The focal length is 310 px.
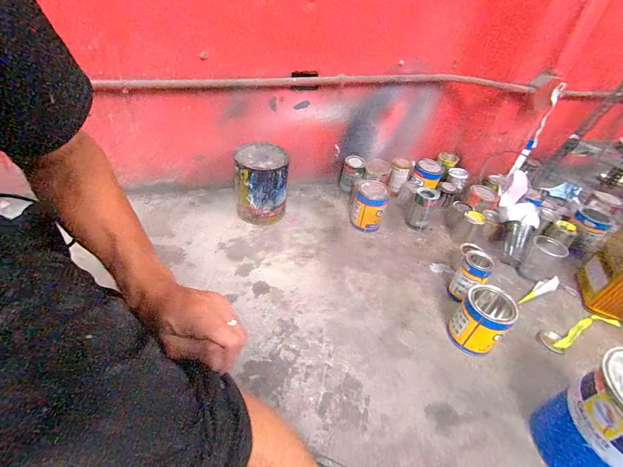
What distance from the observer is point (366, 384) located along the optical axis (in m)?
0.642

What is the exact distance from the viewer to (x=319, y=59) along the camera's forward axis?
958 mm

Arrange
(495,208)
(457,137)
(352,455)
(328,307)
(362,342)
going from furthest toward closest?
(457,137) > (495,208) > (328,307) > (362,342) > (352,455)

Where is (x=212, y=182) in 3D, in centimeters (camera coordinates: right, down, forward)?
(-33.4, -17.0, 105.1)

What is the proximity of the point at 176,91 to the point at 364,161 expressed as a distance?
2.084 ft

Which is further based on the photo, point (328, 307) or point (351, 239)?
point (351, 239)

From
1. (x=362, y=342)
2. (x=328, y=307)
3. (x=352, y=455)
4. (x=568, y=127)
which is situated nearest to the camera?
(x=352, y=455)

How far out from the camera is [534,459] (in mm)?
557

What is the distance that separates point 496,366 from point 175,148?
104.1 cm

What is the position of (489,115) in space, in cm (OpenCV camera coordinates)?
(61.9, -41.0, 108.3)

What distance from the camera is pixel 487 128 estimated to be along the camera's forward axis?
111.9 centimetres

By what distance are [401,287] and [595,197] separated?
885 mm

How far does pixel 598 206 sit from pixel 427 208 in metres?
0.678

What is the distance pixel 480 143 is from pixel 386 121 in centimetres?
36.7

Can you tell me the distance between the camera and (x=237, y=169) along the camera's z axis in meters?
0.896

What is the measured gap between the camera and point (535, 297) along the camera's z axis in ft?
2.791

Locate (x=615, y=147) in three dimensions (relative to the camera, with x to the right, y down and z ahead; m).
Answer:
(1.244, -0.353, 1.278)

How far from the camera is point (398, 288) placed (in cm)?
85.5

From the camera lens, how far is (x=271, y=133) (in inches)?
38.62

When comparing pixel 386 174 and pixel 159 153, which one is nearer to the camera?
pixel 159 153

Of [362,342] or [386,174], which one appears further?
[386,174]

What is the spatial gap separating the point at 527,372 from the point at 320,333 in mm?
459

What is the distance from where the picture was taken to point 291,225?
3.357 ft
